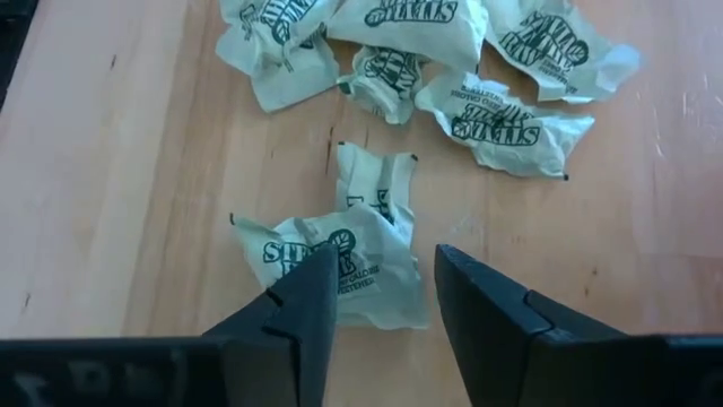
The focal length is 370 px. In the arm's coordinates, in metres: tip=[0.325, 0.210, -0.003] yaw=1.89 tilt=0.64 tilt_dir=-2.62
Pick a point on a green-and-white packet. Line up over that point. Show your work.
Green-and-white packet: pixel (375, 176)
Spot straight below the gripper: (395, 265)
Offset right in the picture ≈ -0.005 m
Offset up in the picture ≈ 0.028 m
Picture right, in the arm's axes = (cos(yaw), sin(yaw)) = (cos(1.89), sin(1.89)) = (-0.314, 0.949)
Picture up, in the arm's axes = (-sin(yaw), cos(yaw)) = (-0.949, -0.314)
Move = offset right × picture right + offset up × picture up = -0.005 × (-0.314, 0.949) + 0.028 × (-0.949, -0.314) = (-0.025, -0.014) m
New position = tip + move = (0.325, 0.210) + (-0.025, -0.014) = (0.300, 0.196) m
Distance to move = √((-0.025)² + (-0.014)²) = 0.029 m
Already lined up (within 0.02 m)? 0.029 ≥ 0.02, so no
